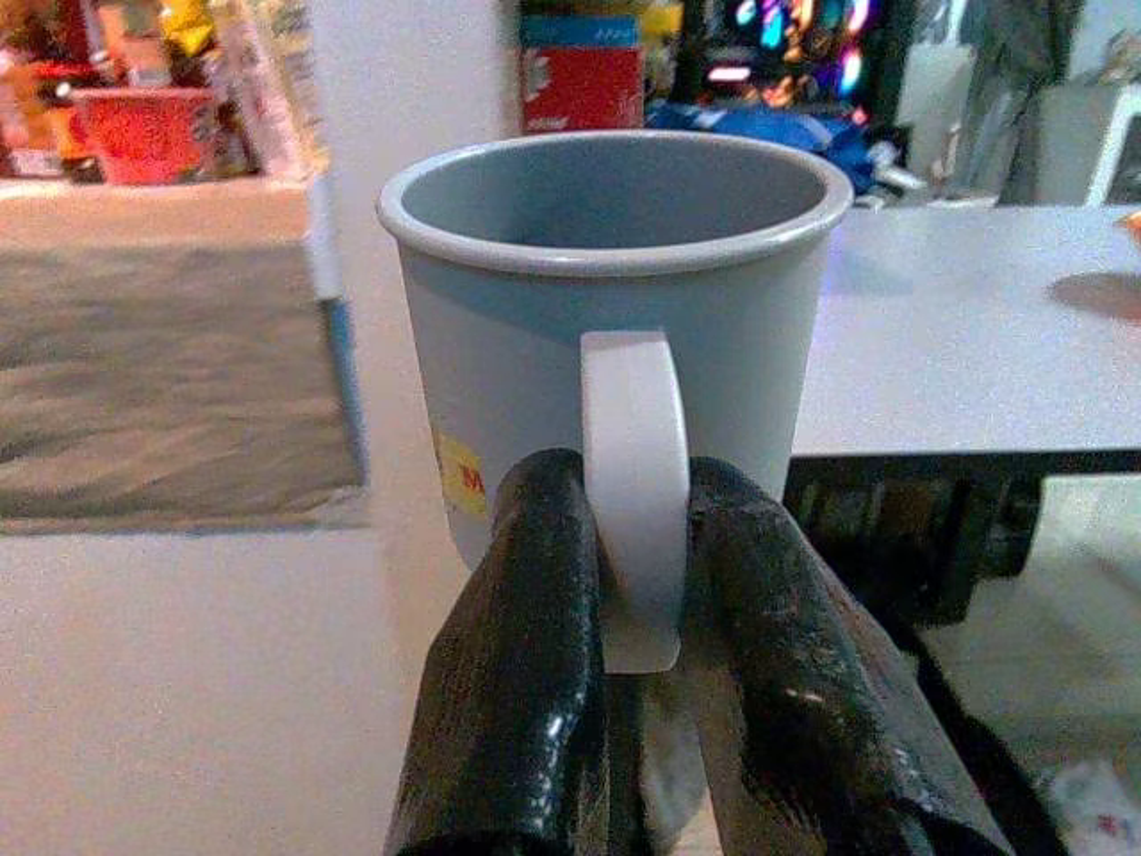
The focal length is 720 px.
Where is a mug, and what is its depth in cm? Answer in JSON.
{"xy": [612, 286], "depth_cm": 9.6}
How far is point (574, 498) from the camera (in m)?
0.081
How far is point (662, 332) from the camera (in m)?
0.099
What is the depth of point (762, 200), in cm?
14.8
